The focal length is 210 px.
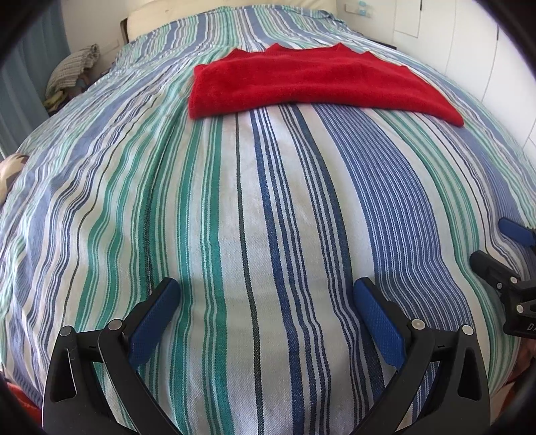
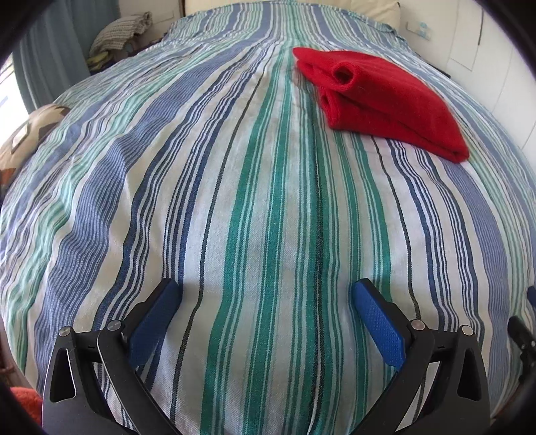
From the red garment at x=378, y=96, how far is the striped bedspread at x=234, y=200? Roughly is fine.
Around 15 cm, point to point.
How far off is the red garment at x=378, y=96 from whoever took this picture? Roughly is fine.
Close to 13 cm.
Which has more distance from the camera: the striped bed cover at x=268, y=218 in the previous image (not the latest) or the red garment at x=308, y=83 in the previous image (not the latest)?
The red garment.
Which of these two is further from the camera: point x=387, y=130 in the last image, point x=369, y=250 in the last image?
Farther: point x=387, y=130 in the last image
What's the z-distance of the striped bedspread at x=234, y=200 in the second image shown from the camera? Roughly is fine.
Around 12 cm.
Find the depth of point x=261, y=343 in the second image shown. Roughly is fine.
8 cm or so.
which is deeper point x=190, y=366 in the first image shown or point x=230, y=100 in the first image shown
point x=230, y=100 in the first image shown
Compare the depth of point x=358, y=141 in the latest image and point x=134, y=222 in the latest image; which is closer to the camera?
It looks like point x=134, y=222 in the latest image is nearer.
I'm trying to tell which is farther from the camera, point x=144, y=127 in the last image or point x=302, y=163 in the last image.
point x=144, y=127 in the last image
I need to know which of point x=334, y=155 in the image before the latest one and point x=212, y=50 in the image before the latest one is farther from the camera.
The farther one is point x=212, y=50 in the image before the latest one.
